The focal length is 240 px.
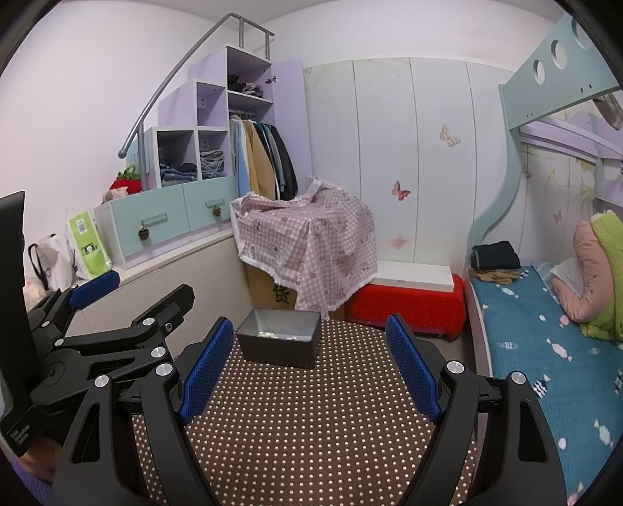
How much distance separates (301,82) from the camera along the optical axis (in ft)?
4.564

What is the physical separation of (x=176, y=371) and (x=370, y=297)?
4.719 feet

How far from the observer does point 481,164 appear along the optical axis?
44.93 inches

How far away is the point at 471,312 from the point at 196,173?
162.8 cm

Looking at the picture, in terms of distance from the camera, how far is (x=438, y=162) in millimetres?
1283

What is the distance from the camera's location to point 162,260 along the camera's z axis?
0.867 m

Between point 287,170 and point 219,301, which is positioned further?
point 287,170

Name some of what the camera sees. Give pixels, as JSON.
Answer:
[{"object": "bunk bed", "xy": [545, 350]}]

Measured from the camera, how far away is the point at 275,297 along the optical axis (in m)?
1.276

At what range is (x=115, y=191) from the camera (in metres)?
0.755

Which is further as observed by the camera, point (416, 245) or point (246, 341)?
point (416, 245)

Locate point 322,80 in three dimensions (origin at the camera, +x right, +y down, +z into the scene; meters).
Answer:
(0.115, -1.289, 1.381)

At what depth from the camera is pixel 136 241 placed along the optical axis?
822mm

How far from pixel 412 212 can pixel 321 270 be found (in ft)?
2.727

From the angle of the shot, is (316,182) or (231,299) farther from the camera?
(316,182)

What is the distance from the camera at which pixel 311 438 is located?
0.269 metres

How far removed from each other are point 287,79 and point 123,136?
3.916 ft

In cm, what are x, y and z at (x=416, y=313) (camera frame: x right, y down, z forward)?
(66.5, 32.5, 133.5)
